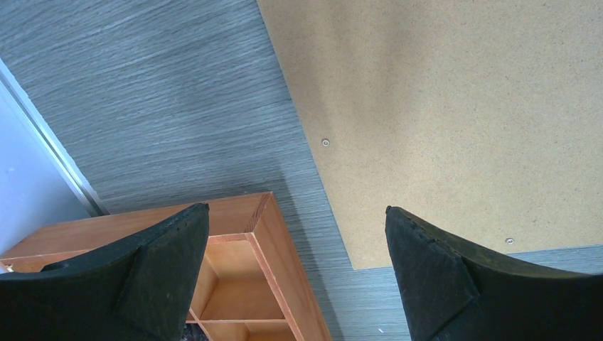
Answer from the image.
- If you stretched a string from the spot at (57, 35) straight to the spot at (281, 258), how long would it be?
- Roughly 8.6 in in a straight line.
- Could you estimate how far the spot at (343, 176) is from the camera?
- The camera is 8.6 in from the spot at (343, 176).
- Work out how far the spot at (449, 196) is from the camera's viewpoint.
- The camera is 8.4 in from the spot at (449, 196).
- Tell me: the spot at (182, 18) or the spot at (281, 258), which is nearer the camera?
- The spot at (182, 18) is closer to the camera.
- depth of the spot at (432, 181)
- 8.2 in.
